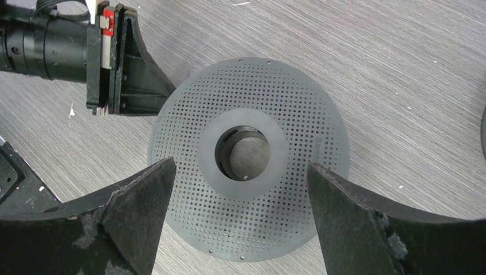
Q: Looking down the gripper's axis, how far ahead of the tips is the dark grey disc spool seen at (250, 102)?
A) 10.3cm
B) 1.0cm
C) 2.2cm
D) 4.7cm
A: A
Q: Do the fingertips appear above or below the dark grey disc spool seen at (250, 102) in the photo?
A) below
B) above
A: A
